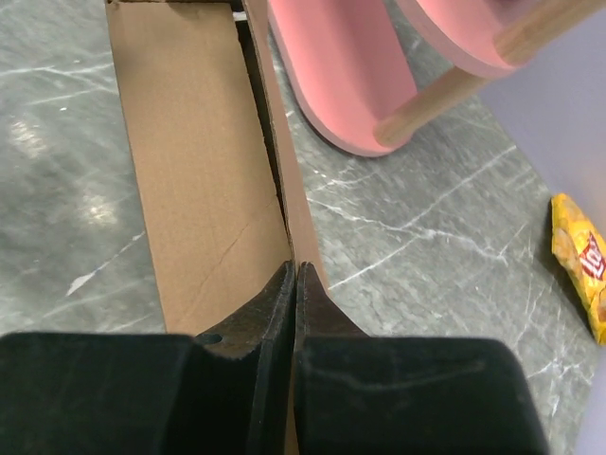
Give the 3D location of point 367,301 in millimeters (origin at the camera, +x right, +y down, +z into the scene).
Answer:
(65, 86, 418)

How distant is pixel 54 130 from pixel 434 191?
43.5 cm

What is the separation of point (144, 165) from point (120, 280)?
0.590 feet

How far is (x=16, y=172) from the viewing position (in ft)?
0.974

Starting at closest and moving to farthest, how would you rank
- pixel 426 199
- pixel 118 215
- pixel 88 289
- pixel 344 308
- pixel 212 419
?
1. pixel 212 419
2. pixel 88 289
3. pixel 118 215
4. pixel 344 308
5. pixel 426 199

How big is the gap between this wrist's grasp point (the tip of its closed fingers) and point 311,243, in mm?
42

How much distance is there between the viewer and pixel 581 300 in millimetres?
558

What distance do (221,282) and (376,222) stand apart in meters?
0.309

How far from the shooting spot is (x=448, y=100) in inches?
13.92

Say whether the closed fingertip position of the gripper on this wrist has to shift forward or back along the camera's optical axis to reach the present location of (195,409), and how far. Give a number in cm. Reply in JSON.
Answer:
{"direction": "back", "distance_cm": 11.3}

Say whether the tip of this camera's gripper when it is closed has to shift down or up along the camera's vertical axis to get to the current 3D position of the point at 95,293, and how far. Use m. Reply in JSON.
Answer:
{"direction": "down", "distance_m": 0.037}

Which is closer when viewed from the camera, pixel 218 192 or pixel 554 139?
pixel 218 192

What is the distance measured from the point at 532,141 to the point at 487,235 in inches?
8.08

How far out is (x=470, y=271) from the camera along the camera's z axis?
0.504 metres

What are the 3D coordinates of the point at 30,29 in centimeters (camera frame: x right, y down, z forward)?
(-24.7, -17.3, 32.6)

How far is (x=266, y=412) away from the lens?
0.202 feet

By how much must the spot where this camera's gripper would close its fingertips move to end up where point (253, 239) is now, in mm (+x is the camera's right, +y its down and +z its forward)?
(-21, -12, 24)

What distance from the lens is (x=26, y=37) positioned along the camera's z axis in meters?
0.323

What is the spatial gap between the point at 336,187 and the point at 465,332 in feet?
0.822

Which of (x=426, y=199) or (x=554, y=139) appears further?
(x=554, y=139)

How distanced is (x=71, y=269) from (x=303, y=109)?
27.8cm

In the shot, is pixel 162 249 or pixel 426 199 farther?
pixel 426 199

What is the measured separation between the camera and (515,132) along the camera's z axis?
621 mm

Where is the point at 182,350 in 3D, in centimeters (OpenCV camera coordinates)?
(-1.2, 1.1, 3.3)

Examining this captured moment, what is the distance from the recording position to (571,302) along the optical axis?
1.944 ft

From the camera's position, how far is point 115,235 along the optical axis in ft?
1.046

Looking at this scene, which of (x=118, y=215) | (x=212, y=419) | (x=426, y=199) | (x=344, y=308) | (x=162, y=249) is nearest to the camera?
(x=212, y=419)
